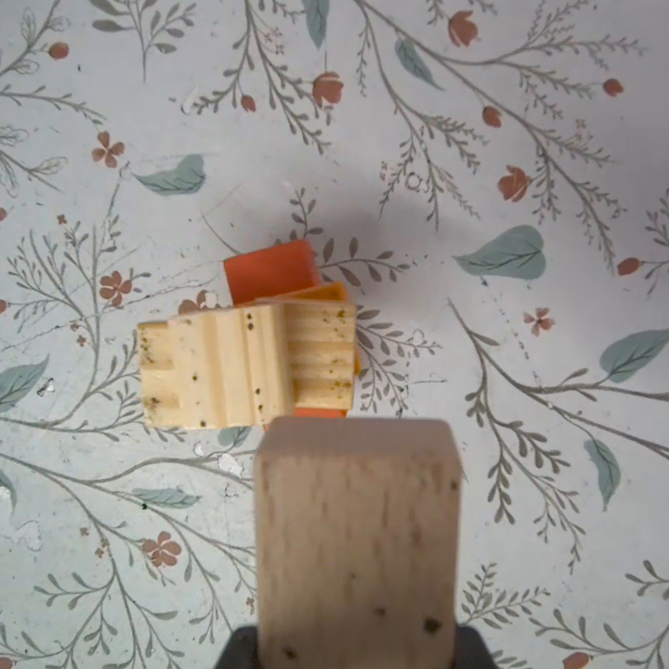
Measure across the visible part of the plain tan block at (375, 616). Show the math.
Physical span: about 2.8 cm
Endpoints: (259, 612), (454, 620)
Span in pixels = sqrt((454 - 259)^2 + (620 - 612)^2) = 195 px
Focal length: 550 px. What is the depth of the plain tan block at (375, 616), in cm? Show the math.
Depth = focal length * physical span / span in pixels = 550 * 2.8 / 195 = 7.9 cm
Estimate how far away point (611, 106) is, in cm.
20.4
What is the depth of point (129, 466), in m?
0.231
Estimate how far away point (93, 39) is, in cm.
21.1
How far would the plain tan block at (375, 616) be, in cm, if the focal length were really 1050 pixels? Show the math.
Depth = focal length * physical span / span in pixels = 1050 * 2.8 / 195 = 15.1 cm
